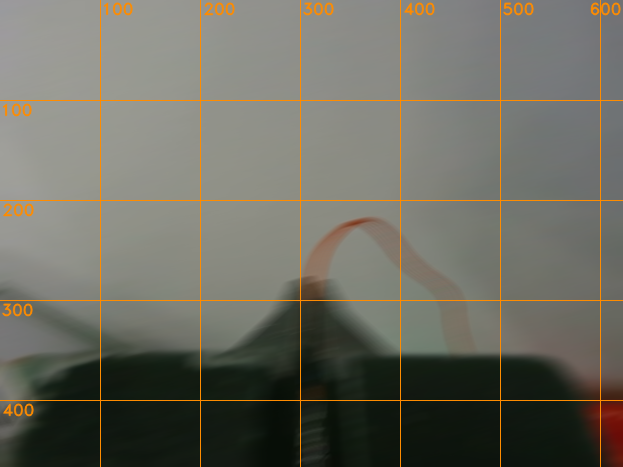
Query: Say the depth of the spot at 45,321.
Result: 31.4 inches
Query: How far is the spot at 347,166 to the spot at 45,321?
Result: 33.9 inches
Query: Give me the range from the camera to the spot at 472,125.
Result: 6.5 inches
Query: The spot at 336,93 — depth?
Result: 6.8 inches
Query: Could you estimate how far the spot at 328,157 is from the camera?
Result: 8.1 inches
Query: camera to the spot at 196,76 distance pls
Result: 7.6 inches
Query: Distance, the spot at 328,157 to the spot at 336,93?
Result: 1.6 inches
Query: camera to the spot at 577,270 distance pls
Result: 8.4 inches
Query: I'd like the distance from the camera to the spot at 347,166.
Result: 8.1 inches
